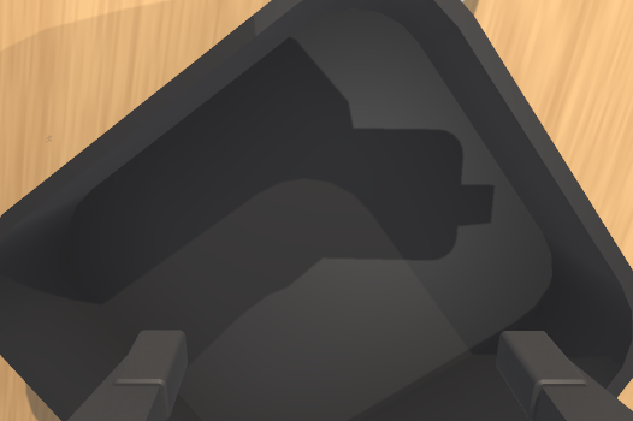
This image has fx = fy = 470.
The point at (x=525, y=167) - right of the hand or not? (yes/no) yes
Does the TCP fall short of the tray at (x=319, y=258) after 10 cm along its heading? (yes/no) no
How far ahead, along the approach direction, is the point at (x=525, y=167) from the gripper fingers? About 4.4 cm, forward only.
